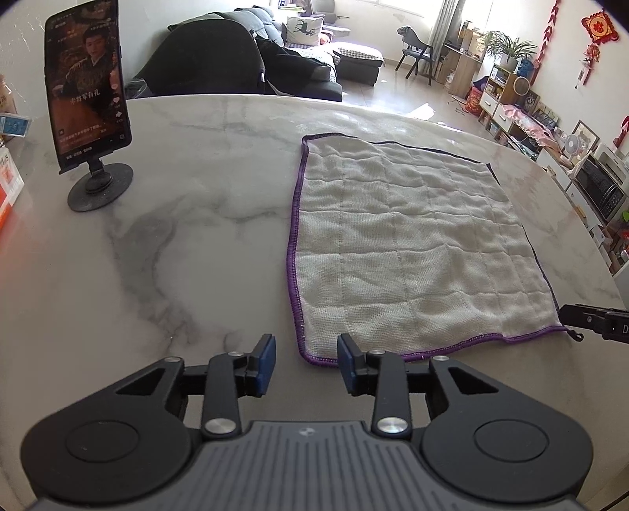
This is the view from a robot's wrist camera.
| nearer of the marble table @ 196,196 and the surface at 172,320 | the surface at 172,320 |
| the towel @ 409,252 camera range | 23 centimeters |
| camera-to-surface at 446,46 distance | 320 centimeters |
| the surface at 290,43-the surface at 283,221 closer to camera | the surface at 283,221 |
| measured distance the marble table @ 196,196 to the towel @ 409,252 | 20 centimeters |
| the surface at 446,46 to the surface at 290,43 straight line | 283 centimeters |
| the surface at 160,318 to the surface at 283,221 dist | 13 centimeters |
